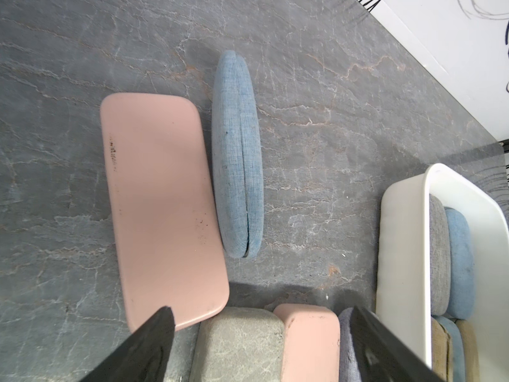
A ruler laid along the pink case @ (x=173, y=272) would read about 162mm.
